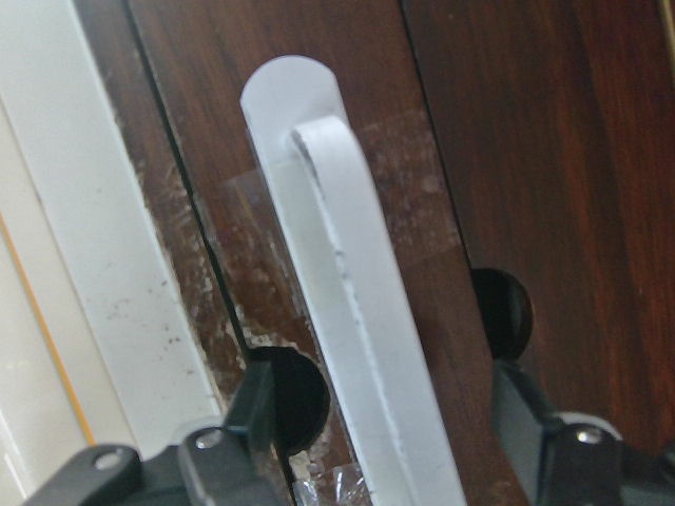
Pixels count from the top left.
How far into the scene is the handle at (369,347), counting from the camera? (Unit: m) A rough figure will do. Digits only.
0.13

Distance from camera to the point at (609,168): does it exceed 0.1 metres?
yes

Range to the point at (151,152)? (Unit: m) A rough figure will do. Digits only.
0.14

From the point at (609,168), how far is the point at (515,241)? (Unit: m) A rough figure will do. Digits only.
0.04

